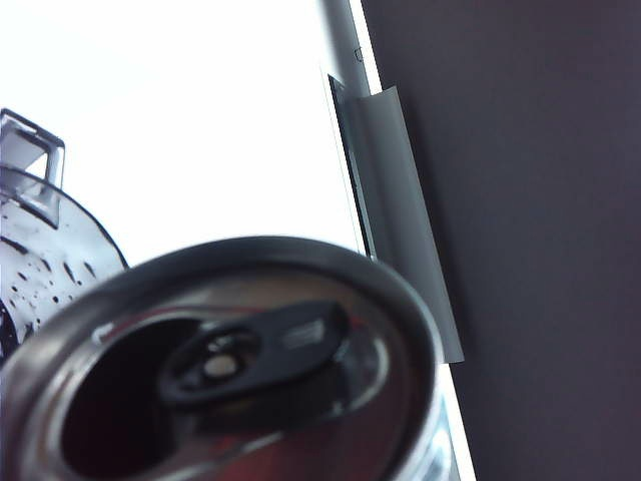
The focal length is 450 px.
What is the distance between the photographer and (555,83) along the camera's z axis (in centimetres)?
52.2

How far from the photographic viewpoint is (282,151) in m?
0.417

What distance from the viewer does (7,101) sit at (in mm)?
213

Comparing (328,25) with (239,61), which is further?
(328,25)

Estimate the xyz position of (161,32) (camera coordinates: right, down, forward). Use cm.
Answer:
(-11.5, -14.5, 32.2)

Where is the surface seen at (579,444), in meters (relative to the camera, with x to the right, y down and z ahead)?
(0.264, 0.214, 0.476)

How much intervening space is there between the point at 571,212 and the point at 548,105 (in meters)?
0.127

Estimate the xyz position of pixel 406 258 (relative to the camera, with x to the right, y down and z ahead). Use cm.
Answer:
(9.9, 2.3, 56.3)

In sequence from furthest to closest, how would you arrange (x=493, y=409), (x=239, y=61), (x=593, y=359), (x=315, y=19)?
1. (x=315, y=19)
2. (x=493, y=409)
3. (x=593, y=359)
4. (x=239, y=61)

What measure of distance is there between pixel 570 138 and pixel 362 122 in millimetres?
248

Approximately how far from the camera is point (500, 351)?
0.526 m

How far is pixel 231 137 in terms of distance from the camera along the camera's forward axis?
1.167 ft

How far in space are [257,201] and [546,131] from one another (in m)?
0.357

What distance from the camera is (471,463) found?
53.7 cm

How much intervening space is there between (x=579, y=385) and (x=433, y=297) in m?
0.174

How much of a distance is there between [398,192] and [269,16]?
249mm

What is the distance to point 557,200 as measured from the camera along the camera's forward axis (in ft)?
1.668

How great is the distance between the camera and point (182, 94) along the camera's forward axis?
321mm

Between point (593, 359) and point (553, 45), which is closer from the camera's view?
point (593, 359)

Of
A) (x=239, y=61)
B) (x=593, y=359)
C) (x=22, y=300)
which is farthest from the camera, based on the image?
(x=593, y=359)

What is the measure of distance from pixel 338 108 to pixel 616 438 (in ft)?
1.524

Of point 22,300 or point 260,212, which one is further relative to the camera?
point 260,212

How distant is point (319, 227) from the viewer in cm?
43.6
